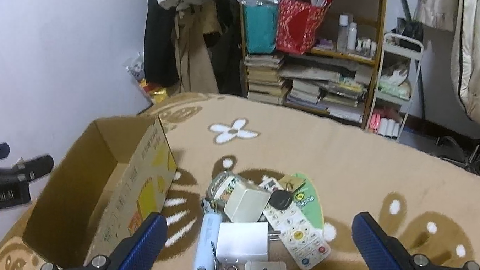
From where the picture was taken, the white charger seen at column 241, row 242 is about 9.8 inches away.
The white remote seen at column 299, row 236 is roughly 1.6 inches across.
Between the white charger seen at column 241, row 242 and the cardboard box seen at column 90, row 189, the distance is 10.9 inches.
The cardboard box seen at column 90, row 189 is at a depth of 11.3 inches.
